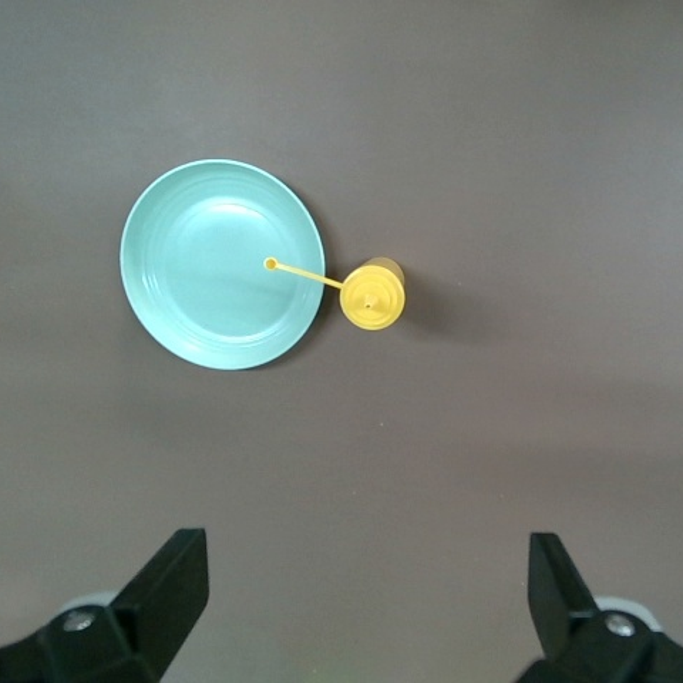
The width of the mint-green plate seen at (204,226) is 0.196 m.
